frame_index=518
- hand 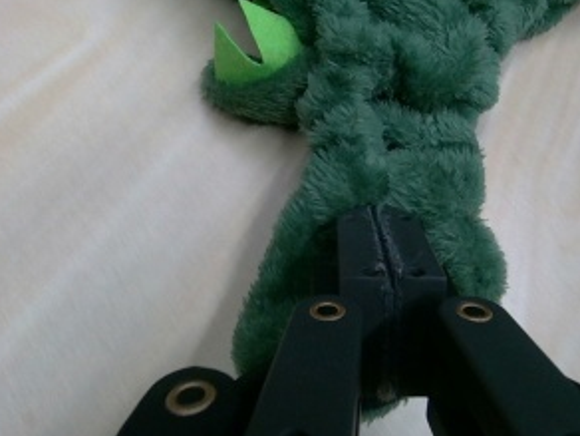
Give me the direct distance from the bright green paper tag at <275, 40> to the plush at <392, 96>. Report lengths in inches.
Approximately 1.3 inches
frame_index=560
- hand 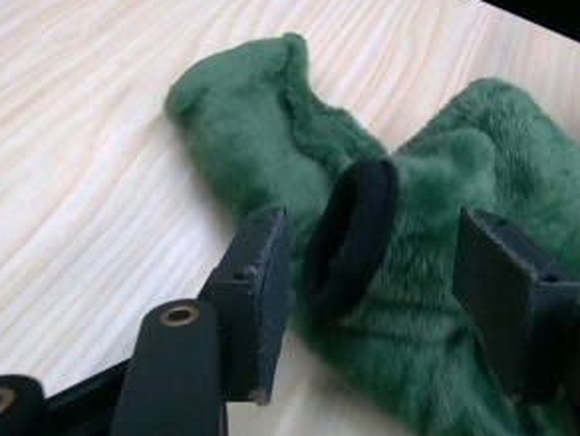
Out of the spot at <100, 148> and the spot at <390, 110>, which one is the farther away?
The spot at <390, 110>
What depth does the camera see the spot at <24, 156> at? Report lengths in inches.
Approximately 7.8 inches
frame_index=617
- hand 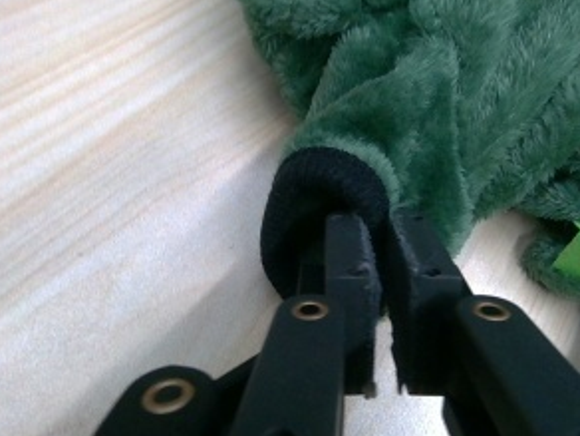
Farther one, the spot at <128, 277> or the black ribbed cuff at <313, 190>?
The spot at <128, 277>
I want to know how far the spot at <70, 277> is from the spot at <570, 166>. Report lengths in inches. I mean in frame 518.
Approximately 6.3 inches
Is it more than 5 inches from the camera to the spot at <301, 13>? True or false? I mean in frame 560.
True
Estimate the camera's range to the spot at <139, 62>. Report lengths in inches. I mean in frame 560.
Approximately 9.3 inches
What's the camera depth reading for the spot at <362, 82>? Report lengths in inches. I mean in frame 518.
Approximately 4.0 inches
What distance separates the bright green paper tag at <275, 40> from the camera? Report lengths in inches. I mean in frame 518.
Approximately 4.3 inches
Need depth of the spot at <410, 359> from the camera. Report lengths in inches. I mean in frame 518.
Approximately 2.9 inches
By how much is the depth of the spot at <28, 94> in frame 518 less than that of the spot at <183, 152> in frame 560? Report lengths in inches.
3.3 inches
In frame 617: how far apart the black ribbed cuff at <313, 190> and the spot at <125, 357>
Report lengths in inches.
Approximately 2.4 inches
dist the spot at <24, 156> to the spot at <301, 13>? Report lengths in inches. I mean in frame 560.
Approximately 7.0 inches
